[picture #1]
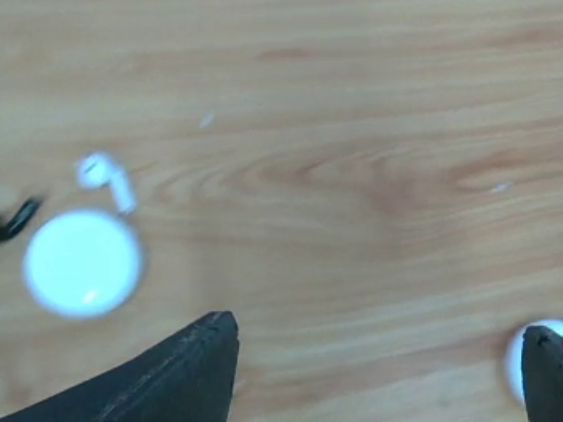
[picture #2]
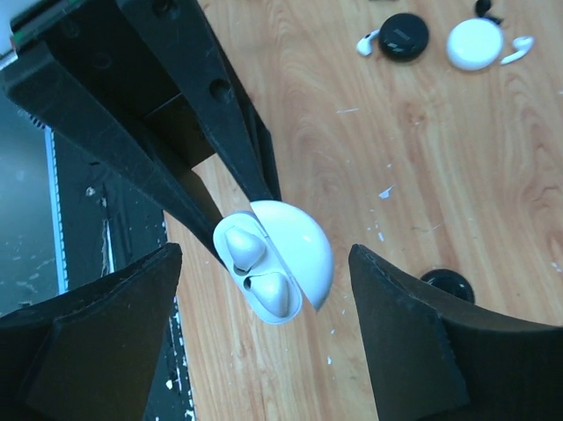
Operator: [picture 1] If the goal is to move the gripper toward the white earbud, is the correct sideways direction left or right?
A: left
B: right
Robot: A
